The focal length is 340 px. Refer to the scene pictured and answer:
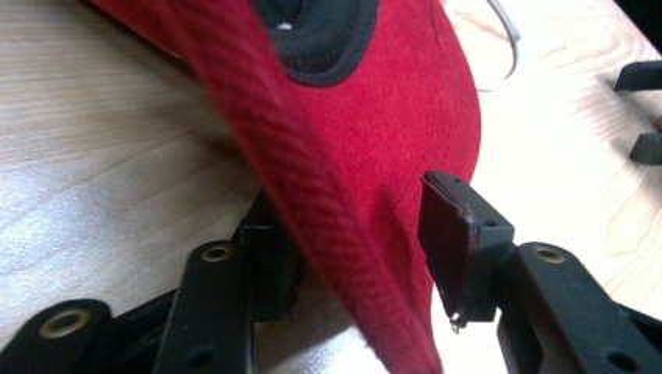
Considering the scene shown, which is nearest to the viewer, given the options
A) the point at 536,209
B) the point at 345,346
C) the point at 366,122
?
the point at 345,346

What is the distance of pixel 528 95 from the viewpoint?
0.222 m

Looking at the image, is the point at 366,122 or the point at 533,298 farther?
the point at 366,122

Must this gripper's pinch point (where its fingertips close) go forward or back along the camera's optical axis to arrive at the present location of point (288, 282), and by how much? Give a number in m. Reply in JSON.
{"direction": "back", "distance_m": 0.036}

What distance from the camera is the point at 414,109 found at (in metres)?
0.157

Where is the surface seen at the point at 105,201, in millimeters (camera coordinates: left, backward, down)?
(62, -93, 4)

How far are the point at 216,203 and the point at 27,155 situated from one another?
0.050 meters

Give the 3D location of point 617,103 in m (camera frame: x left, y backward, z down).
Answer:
(-0.242, -0.284, -0.071)

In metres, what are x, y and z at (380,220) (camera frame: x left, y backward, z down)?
(-0.016, -0.108, 0.011)

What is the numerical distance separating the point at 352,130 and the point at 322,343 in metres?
0.078

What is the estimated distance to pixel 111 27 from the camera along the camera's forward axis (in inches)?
4.56

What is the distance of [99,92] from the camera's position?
10.4cm

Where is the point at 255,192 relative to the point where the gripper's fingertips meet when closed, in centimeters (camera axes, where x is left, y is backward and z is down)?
(3.5, -0.1, 0.0)

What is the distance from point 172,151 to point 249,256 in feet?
0.175

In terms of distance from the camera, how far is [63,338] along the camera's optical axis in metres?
0.050

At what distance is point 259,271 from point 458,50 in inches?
7.26

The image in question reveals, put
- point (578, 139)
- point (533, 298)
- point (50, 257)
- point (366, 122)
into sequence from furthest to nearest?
1. point (578, 139)
2. point (366, 122)
3. point (50, 257)
4. point (533, 298)

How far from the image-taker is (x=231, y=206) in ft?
0.352

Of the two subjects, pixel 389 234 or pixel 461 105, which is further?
pixel 461 105

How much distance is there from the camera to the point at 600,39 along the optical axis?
337 mm

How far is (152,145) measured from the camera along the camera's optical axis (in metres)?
0.104

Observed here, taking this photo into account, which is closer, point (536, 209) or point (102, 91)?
point (102, 91)

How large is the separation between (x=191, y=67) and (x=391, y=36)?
3.90 inches

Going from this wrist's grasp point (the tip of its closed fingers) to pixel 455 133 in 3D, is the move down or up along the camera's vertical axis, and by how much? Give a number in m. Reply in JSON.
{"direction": "up", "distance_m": 0.029}

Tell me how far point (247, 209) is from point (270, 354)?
43 millimetres

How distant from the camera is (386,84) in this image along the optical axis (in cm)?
15.5

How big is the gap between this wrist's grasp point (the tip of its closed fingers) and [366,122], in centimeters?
4.1
